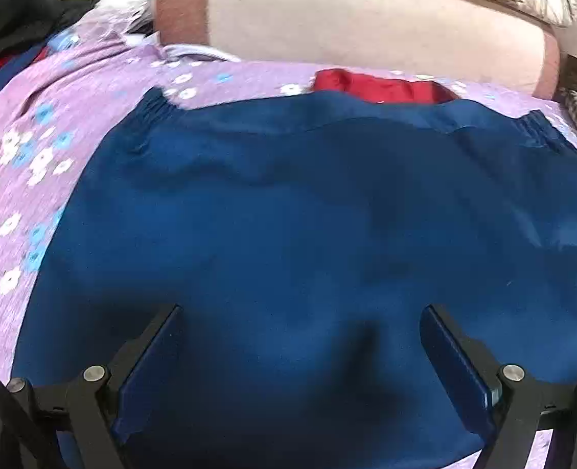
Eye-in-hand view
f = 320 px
> How much is the distance from point (424, 28) to point (409, 111)?
Options: 98 centimetres | 50 centimetres | 26 centimetres | 191 centimetres
26 centimetres
> closer one? point (471, 356) / point (409, 111)
Options: point (471, 356) | point (409, 111)
point (471, 356)
> Report the point-to-point distance between point (75, 348) and point (142, 142).
Options: 16 centimetres | 31 centimetres
16 centimetres
> Quick check: how far is point (518, 304) from point (471, 356)?
Options: 16 centimetres | 10 centimetres | 7 centimetres
10 centimetres
